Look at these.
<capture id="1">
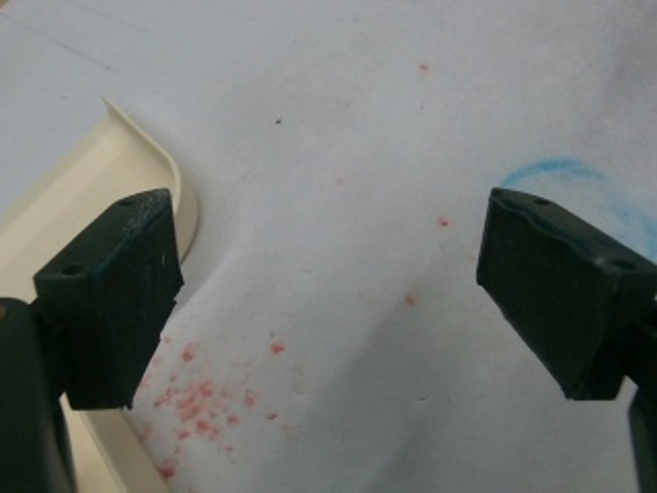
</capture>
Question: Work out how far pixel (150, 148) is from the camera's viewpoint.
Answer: 18 centimetres

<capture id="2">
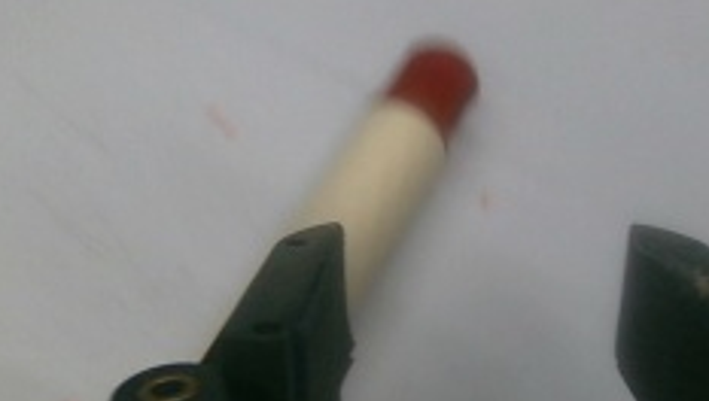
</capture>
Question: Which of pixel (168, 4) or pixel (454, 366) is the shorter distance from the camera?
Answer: pixel (454, 366)

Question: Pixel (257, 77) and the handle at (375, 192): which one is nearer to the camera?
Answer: the handle at (375, 192)

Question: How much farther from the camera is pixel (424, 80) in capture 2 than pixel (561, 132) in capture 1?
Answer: 3 centimetres

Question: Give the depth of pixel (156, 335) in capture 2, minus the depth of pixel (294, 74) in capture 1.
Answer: -5 centimetres

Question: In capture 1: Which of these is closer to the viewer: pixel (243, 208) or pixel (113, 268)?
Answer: pixel (113, 268)

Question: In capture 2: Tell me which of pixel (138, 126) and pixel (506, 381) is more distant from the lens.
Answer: pixel (138, 126)

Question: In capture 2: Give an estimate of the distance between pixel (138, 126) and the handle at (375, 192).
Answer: 7 centimetres

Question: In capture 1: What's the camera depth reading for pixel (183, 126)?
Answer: 20 centimetres

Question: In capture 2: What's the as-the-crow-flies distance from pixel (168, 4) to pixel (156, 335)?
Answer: 11 centimetres

